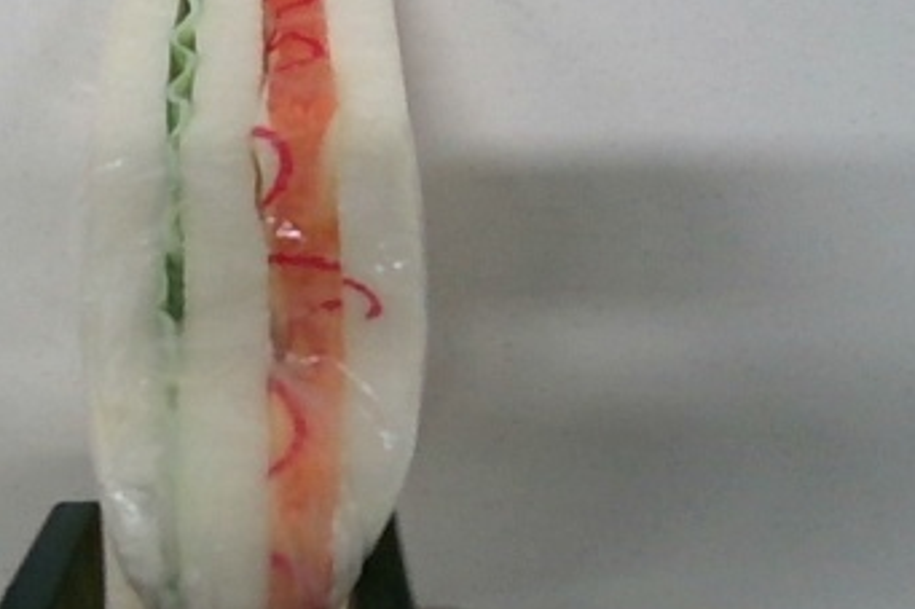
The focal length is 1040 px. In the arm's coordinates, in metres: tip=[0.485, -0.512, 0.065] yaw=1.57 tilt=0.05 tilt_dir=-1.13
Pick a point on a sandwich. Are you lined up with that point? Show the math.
Sandwich: at (258, 261)
Spot straight below the gripper: (227, 556)
Gap right in the picture ≈ 0.007 m
Gap up in the picture ≈ 0.050 m
Picture right, in the arm's axes = (cos(yaw), sin(yaw)) = (cos(1.57), sin(1.57)) = (0.001, 1.000)
Picture up, in the arm's axes = (-sin(yaw), cos(yaw)) = (-1.000, 0.001)
Move = gap right · picture right + gap up · picture up = 0.007 · (0.001, 1.000) + 0.050 · (-1.000, 0.001) = (-0.050, 0.007) m
New position = tip + move = (0.485, -0.512) + (-0.050, 0.007) = (0.435, -0.505) m
Distance to move = √((-0.050)² + 0.007²) = 0.050 m
Lined up (within 0.02 m)? 0.050 ≥ 0.02, so no
